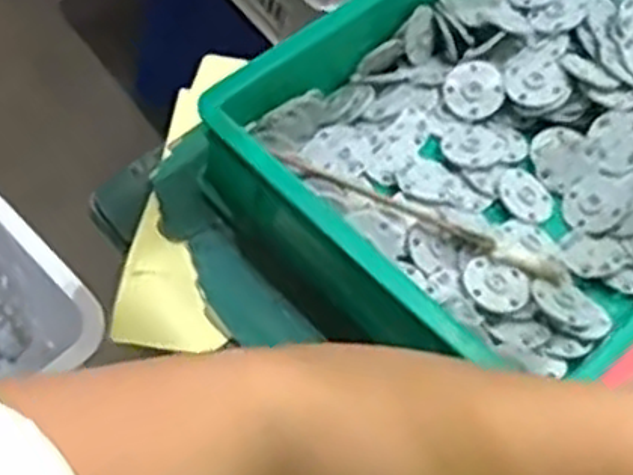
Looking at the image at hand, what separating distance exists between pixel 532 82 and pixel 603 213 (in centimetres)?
10.2

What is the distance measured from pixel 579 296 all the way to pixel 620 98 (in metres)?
0.15

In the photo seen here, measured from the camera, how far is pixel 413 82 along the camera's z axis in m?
0.68

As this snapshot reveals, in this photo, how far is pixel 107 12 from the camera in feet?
6.06

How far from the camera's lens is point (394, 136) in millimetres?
658

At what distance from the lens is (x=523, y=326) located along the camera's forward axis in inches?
23.37

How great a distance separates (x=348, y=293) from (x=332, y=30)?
17.0 centimetres

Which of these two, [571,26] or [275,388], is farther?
[571,26]

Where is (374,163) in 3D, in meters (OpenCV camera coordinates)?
(0.037, -0.049, 0.641)

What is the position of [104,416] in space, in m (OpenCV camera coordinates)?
(-0.070, 0.059, 0.309)

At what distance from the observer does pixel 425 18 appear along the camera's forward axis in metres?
0.68

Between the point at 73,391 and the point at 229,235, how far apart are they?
0.30 m

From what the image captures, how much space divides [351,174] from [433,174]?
59mm

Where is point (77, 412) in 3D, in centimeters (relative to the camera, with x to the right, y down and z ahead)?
(-7.8, 5.7, 30.5)

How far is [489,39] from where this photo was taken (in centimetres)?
68.6

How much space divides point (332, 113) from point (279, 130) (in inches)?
2.22

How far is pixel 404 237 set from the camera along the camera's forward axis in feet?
1.98

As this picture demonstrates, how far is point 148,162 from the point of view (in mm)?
623

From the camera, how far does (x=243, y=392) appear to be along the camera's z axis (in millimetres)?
335
